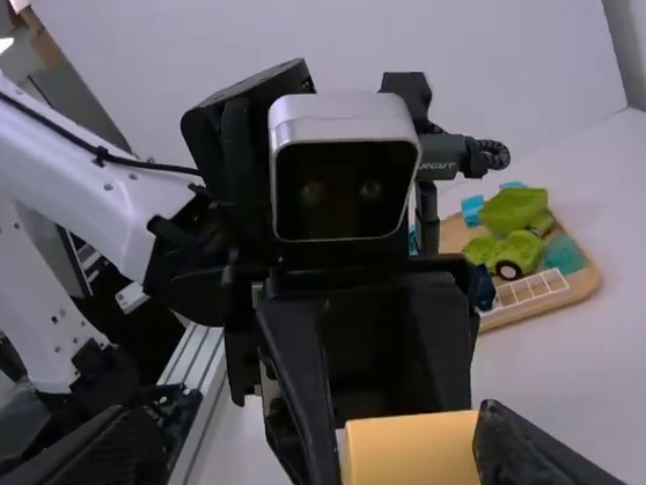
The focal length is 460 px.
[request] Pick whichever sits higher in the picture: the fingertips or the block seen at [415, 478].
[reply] the fingertips
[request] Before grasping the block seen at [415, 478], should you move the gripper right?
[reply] yep
